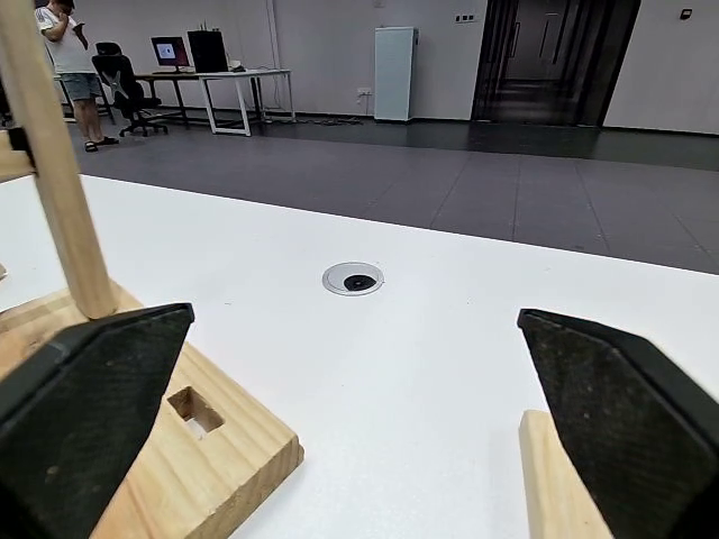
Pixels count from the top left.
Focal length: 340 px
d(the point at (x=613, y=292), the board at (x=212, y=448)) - 33.5 centimetres
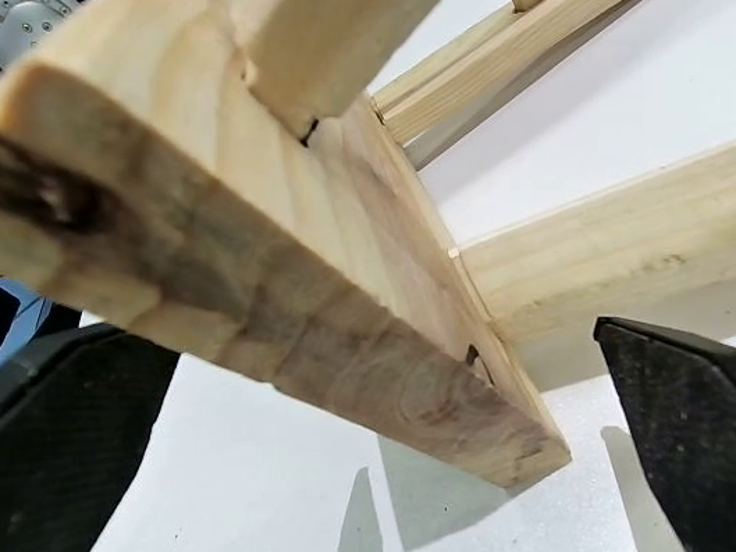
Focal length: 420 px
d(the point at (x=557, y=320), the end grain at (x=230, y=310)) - 7.9 centimetres
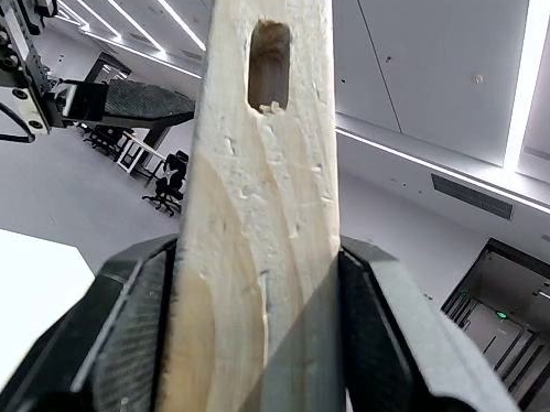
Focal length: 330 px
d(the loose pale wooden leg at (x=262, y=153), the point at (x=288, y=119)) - 1.2 centimetres
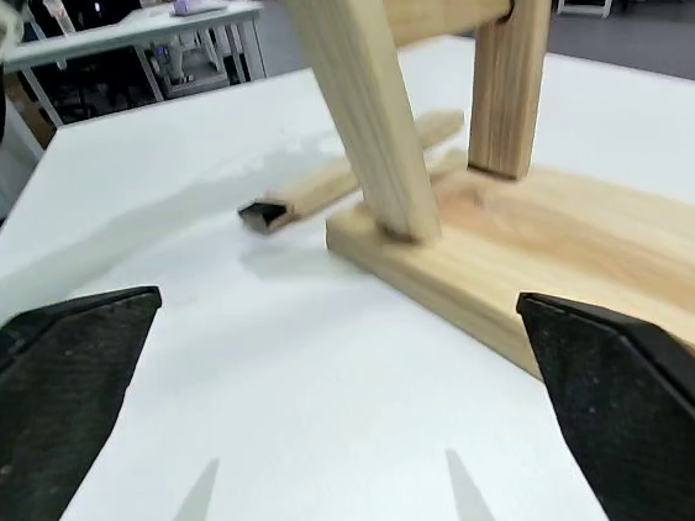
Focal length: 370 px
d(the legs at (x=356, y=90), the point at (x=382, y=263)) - 9.0 centimetres
